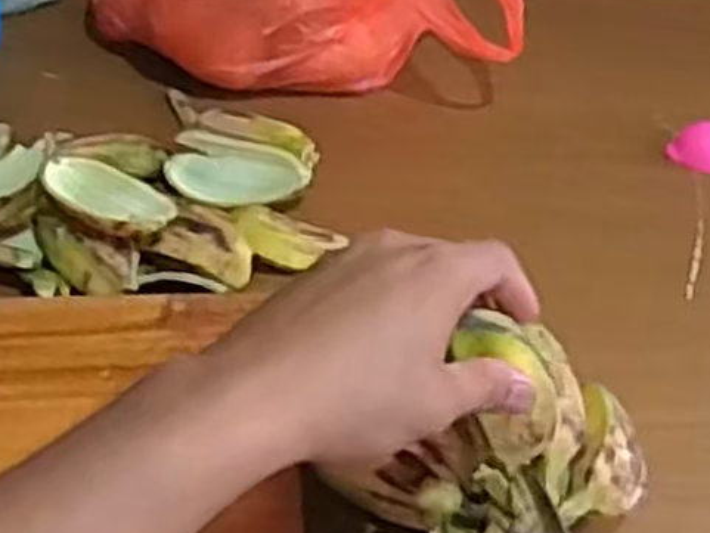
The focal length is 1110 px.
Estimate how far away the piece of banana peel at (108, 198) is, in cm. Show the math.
Opposite edges: (42, 170), (166, 228)
Actual span ≈ 8.0 cm
Span in the image = sqrt((166 - 42)^2 + (228 - 170)^2) = 137 px
Depth = focal length * actual span / span in the image = 1110 * 8.0 / 137 = 64.8 cm
